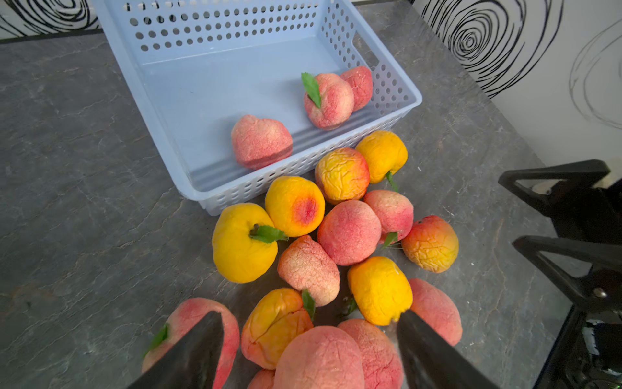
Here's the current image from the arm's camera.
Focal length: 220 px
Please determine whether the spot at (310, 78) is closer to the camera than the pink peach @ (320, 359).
no

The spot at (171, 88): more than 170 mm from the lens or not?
yes

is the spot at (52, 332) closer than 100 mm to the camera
no

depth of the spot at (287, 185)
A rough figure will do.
about 233 mm

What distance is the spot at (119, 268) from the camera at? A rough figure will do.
about 222 mm

